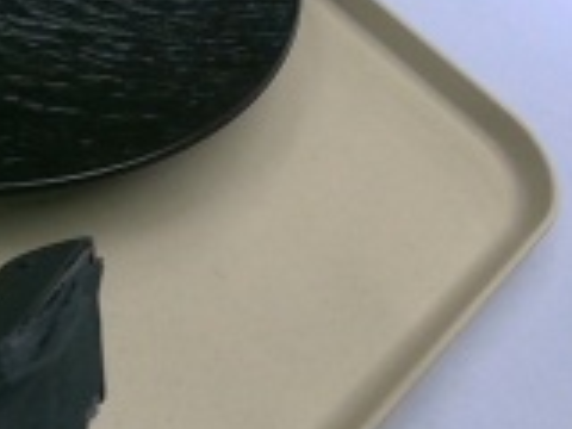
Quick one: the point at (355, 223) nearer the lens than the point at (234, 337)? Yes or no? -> No.
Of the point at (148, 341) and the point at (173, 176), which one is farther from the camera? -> The point at (173, 176).
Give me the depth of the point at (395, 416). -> 8 inches.
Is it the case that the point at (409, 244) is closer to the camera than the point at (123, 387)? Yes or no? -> No.
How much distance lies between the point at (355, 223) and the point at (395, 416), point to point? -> 2 inches.
